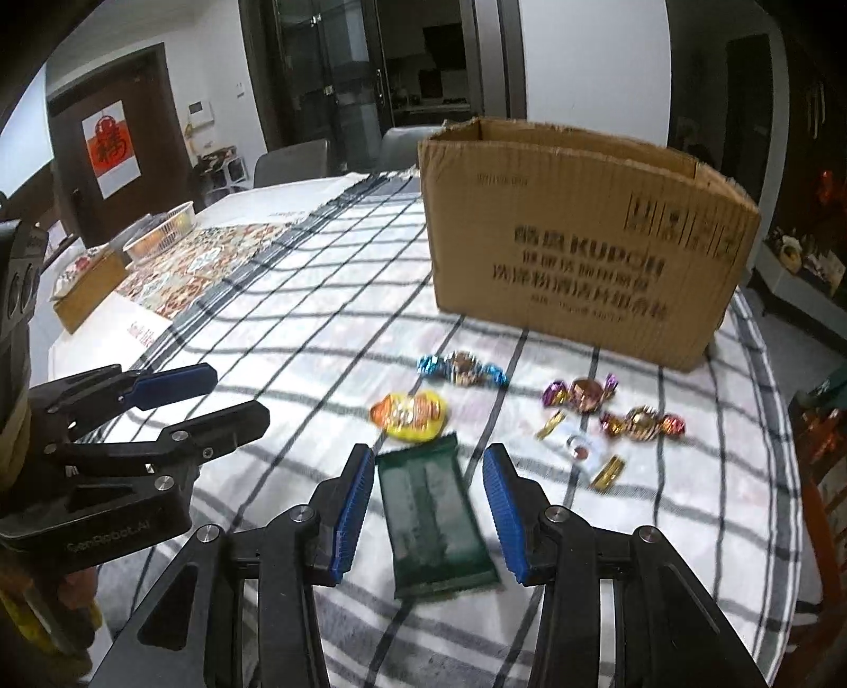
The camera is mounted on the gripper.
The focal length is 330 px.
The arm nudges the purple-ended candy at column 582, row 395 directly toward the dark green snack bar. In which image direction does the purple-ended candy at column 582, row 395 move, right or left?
left
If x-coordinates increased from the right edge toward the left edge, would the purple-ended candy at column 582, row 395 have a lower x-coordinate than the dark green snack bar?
yes
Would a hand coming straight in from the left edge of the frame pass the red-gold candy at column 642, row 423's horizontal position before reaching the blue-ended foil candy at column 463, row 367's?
no
